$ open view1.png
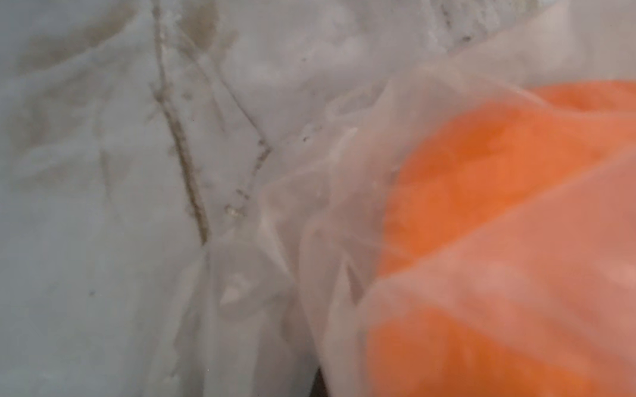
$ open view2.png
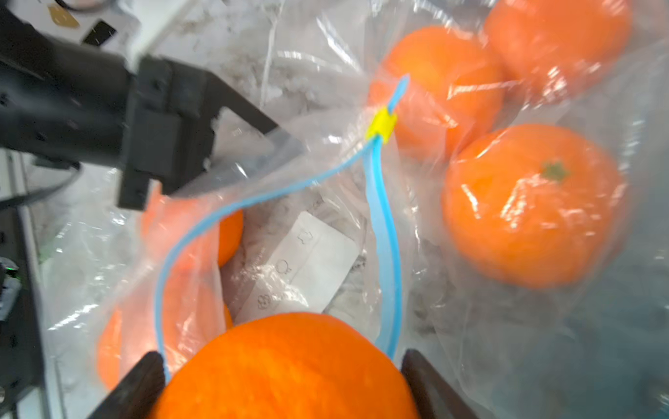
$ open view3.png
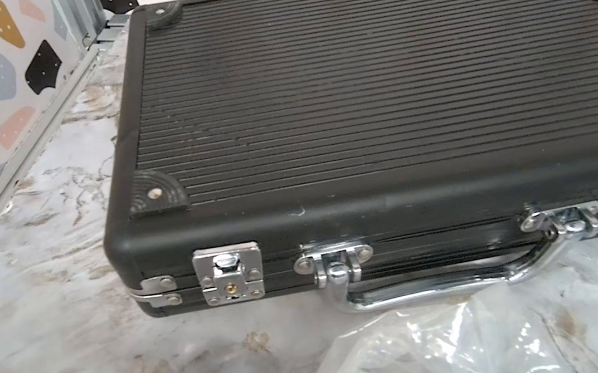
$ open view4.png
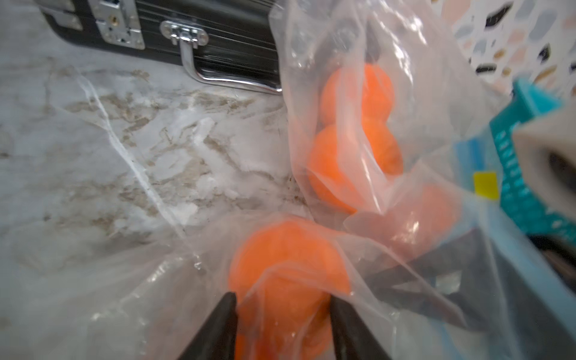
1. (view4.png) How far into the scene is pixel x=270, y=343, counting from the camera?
8.3 centimeters
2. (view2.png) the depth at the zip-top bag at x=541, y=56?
18.9 centimeters
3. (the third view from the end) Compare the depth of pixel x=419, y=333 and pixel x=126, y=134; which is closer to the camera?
pixel x=126, y=134
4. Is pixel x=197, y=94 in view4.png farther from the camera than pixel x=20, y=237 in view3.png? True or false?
false
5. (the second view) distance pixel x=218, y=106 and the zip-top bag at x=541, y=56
17.1 centimeters
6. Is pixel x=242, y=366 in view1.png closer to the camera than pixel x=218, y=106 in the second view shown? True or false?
true
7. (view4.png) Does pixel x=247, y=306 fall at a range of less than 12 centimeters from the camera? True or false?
true
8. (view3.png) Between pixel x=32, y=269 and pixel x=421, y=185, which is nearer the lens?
pixel x=421, y=185
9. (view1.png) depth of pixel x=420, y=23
10.7 centimeters
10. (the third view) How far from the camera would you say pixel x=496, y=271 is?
19.0 centimeters
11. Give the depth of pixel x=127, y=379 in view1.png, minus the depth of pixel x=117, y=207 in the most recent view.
-4.5 centimeters
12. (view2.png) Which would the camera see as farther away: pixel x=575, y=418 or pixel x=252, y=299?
pixel x=252, y=299
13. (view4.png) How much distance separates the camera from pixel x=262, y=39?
18.7 centimeters
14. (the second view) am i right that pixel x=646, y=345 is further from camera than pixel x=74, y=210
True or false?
false
